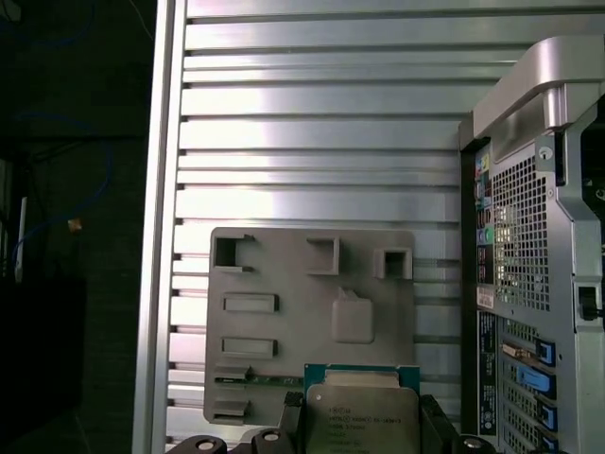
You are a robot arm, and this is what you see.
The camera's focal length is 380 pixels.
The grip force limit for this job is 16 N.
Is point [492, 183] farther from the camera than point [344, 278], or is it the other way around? point [344, 278]
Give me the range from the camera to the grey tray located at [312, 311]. 39.1 centimeters
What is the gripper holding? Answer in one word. Processor
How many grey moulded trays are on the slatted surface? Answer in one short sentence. There is one grey moulded tray.
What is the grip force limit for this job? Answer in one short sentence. The grip force limit is 16 N.
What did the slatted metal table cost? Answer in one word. Unknown
